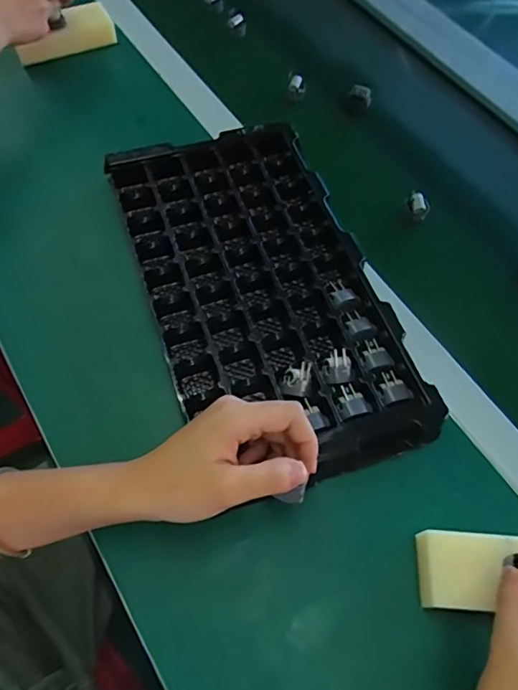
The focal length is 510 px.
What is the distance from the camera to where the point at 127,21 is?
80.5cm

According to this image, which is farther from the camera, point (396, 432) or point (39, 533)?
point (396, 432)

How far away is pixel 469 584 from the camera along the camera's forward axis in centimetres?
35.3

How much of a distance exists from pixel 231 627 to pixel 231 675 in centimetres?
2.8

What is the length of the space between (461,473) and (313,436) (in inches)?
6.01

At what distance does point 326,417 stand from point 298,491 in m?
0.090

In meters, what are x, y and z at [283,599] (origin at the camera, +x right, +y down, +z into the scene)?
(0.017, 0.182, 0.364)

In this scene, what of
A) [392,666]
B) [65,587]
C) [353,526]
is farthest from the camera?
[65,587]

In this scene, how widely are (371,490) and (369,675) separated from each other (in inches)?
4.90

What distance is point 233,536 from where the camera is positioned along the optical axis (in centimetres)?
38.4

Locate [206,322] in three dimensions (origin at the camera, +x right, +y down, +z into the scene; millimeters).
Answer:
(-46, -20, 448)

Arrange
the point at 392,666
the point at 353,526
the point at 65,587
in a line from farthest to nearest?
1. the point at 65,587
2. the point at 353,526
3. the point at 392,666

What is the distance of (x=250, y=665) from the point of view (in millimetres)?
346

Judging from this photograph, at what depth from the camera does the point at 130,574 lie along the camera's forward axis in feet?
1.200

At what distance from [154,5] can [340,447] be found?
93.6 centimetres

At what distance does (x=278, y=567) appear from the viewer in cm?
37.5

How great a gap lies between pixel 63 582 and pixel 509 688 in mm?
407

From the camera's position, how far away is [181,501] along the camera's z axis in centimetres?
32.1

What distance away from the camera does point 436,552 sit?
36.3cm

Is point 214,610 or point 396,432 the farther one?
point 396,432

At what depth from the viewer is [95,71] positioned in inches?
25.01

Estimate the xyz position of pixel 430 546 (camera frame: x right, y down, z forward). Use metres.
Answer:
(0.123, 0.144, 0.367)
